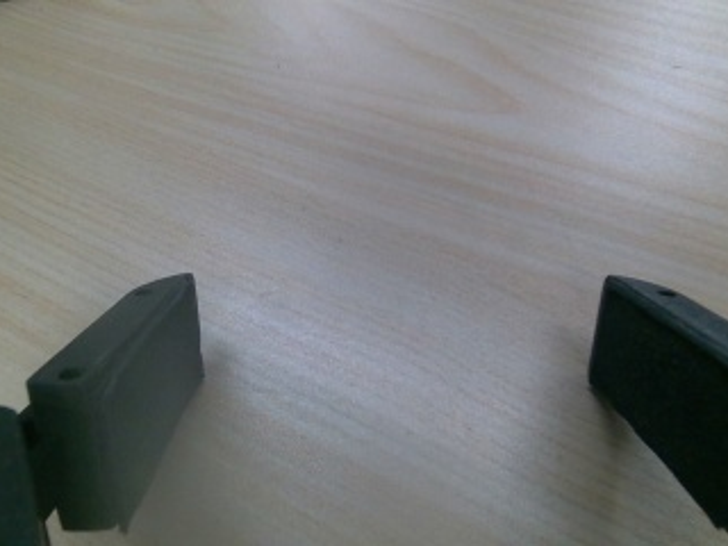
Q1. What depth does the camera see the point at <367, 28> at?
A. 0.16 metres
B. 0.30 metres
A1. A. 0.16 metres

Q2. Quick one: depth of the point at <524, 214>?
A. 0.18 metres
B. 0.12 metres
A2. B. 0.12 metres

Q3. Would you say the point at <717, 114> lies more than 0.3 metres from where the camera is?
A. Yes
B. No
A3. B. No

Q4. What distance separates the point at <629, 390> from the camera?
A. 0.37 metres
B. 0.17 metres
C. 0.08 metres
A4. C. 0.08 metres

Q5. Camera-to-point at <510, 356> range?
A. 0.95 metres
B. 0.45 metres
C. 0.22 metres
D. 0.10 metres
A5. D. 0.10 metres

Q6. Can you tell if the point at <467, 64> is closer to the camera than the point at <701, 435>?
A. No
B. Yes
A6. A. No

